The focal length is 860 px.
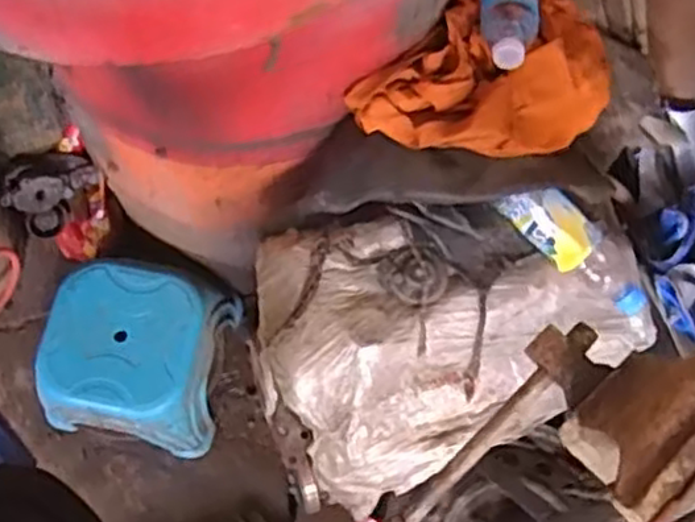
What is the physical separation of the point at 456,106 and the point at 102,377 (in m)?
0.686

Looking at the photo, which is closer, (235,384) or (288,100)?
(288,100)

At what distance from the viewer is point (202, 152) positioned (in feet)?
3.405

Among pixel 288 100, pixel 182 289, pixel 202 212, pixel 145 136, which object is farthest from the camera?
pixel 182 289

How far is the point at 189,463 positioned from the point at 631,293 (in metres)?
0.823

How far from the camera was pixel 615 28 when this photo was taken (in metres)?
1.078

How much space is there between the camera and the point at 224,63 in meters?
0.841

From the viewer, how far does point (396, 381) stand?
97.1cm

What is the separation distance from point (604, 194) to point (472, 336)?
8.96 inches

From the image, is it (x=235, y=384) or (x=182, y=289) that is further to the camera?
(x=235, y=384)

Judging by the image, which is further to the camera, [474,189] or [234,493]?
[234,493]

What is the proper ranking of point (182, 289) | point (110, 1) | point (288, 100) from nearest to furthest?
point (110, 1)
point (288, 100)
point (182, 289)

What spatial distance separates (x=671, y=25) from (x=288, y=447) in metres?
0.713

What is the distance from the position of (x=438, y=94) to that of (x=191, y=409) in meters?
0.654

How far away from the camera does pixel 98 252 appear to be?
1.512 meters

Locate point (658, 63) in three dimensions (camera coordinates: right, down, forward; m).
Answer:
(0.405, -0.257, 1.115)

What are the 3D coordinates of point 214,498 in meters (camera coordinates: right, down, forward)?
(-0.225, 0.403, 1.461)

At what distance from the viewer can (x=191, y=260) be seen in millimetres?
1449

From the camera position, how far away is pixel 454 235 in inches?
39.57

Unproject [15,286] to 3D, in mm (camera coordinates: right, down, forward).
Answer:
(-581, 45, 1502)

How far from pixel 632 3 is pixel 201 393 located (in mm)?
834

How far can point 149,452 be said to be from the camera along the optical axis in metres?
1.478

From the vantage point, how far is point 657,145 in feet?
3.779
